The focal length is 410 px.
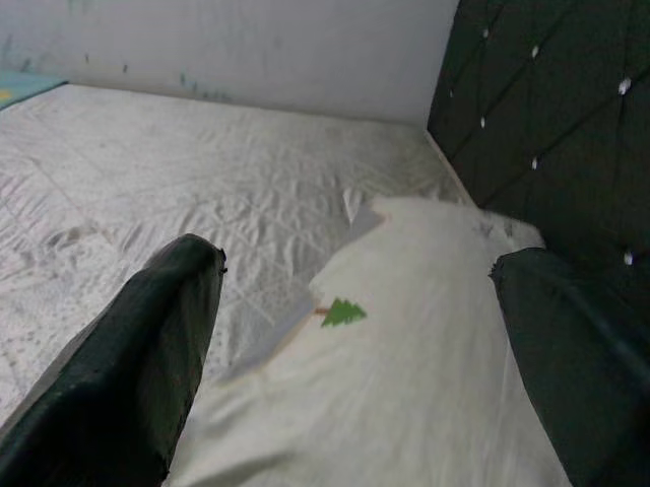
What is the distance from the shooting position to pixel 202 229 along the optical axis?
2.544 feet

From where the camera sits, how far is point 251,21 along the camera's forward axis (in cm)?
126.8

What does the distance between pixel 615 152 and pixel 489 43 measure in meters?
0.543

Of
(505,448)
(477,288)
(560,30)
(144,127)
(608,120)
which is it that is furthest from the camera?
(144,127)

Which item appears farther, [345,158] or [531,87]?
[345,158]

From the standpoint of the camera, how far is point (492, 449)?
0.331m

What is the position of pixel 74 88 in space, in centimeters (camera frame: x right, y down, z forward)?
(-78.9, -47.2, 129.6)

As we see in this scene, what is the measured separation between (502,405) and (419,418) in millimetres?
76

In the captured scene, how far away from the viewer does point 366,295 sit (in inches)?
17.84

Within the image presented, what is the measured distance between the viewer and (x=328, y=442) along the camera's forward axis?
0.340 m

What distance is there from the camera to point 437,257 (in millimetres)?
510

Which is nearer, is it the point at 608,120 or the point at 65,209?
the point at 608,120

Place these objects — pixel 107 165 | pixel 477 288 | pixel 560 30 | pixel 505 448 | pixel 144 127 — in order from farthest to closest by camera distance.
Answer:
pixel 144 127 → pixel 107 165 → pixel 560 30 → pixel 477 288 → pixel 505 448

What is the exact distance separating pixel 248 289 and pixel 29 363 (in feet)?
0.956

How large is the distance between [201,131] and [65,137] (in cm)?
32.8

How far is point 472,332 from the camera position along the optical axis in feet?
1.364

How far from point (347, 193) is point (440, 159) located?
0.380 metres

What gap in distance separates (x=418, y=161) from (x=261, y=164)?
44.7 centimetres

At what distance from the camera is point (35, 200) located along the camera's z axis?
2.566 ft

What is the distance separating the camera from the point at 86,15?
125.8 centimetres

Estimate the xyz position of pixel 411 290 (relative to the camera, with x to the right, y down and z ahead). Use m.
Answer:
(0.093, 0.056, 0.455)

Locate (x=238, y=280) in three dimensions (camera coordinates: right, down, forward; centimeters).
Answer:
(-14.4, 6.6, 67.5)

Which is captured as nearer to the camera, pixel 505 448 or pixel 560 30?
pixel 505 448
